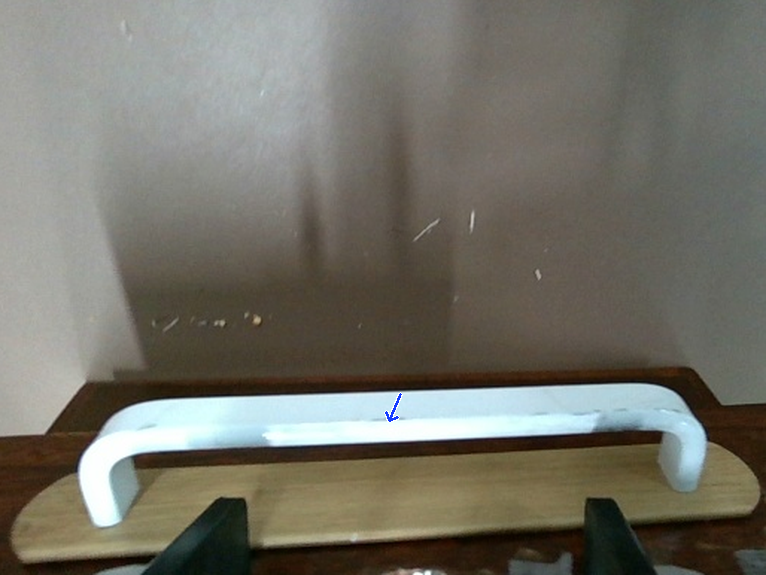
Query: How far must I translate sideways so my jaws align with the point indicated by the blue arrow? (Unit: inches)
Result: left 0.3
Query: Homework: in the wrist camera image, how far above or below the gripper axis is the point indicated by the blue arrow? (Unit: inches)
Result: up 1.1
